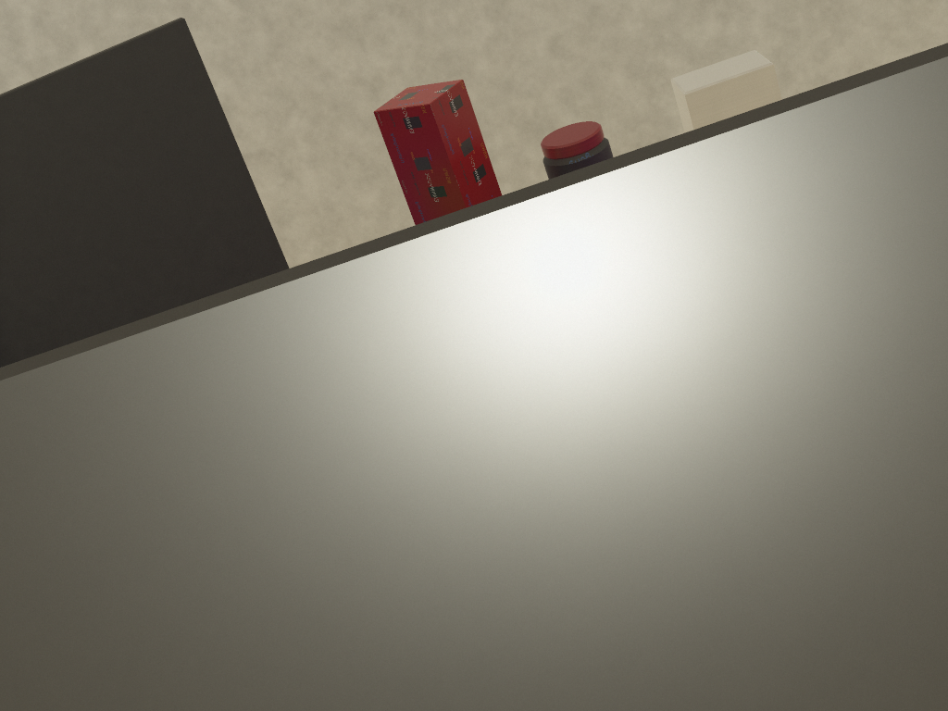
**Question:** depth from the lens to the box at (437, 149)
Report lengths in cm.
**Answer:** 138 centimeters

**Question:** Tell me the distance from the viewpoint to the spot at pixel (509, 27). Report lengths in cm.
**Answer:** 350 centimeters

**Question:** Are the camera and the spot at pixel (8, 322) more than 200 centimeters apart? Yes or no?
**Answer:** no

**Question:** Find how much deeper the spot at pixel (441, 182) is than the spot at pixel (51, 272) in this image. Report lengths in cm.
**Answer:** 41 centimeters

